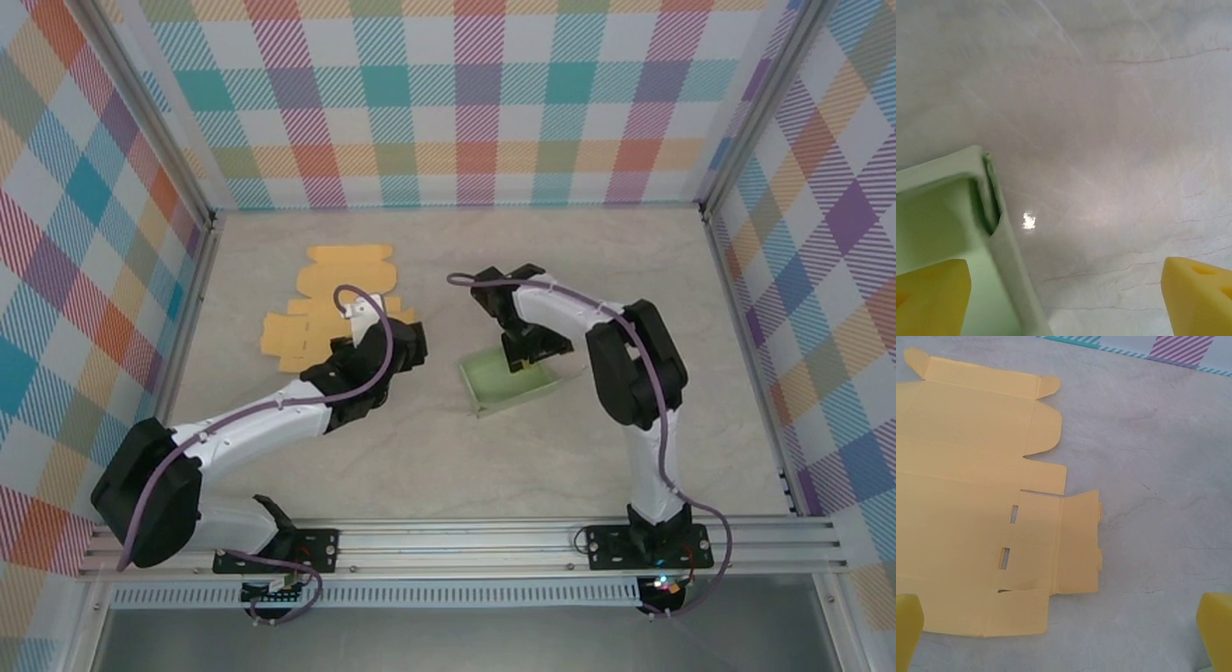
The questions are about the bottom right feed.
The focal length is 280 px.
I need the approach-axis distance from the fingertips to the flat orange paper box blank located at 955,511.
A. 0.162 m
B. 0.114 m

A.

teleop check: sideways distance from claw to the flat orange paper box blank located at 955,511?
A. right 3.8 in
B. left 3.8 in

B.

